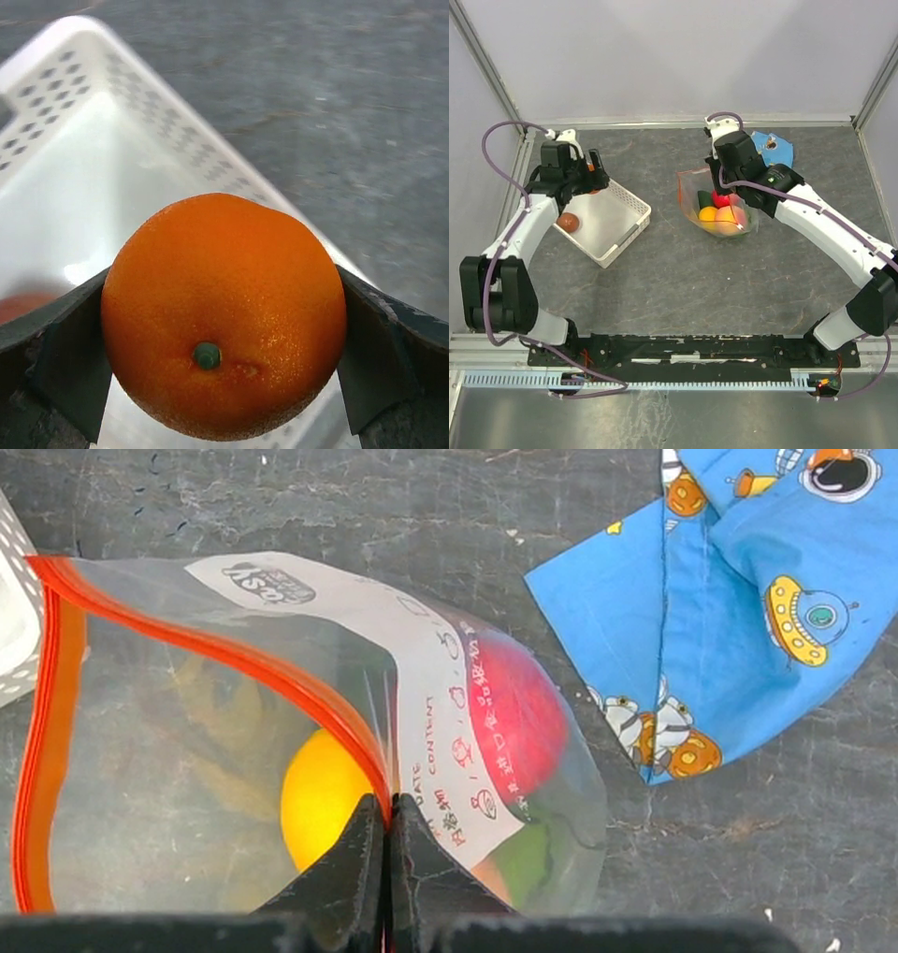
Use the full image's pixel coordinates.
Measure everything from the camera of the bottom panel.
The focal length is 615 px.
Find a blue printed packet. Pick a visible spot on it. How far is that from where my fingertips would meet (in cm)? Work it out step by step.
Where the fingertips would meet: pixel (387, 801), depth ≈ 14.9 cm
Blue printed packet: pixel (742, 604), depth ≈ 38.8 cm
Forward = object depth − fingertip depth = 38.8 − 14.9 = 23.9 cm
Right of the fingertips ≈ 22.3 cm
Down from the fingertips ≈ -9.8 cm
Total distance = √(forward² + right² + down²) = √(23.9² + 22.3² + (-9.8)²) = 34.1 cm
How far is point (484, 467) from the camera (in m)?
0.388
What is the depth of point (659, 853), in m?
0.382
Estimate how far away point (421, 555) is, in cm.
38.3
